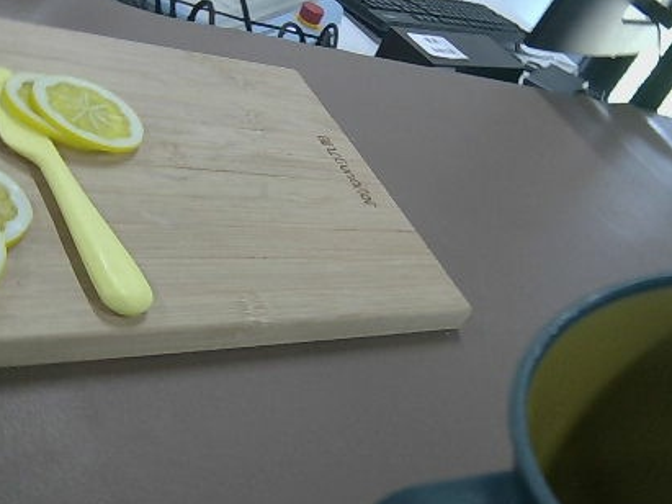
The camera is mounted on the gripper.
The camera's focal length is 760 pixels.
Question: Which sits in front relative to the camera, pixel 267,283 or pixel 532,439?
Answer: pixel 532,439

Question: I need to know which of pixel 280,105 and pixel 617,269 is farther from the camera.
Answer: pixel 617,269

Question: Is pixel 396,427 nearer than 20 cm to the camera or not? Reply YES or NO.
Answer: NO

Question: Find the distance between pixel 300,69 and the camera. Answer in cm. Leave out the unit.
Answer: 60.2

